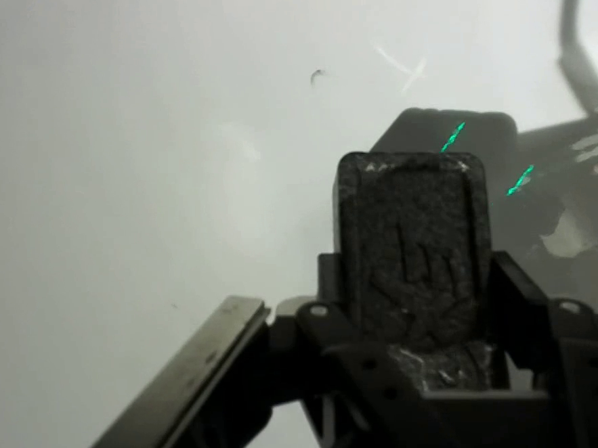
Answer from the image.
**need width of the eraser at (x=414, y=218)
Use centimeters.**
~4.9 cm

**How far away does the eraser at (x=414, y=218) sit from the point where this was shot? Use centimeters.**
~15.9 cm

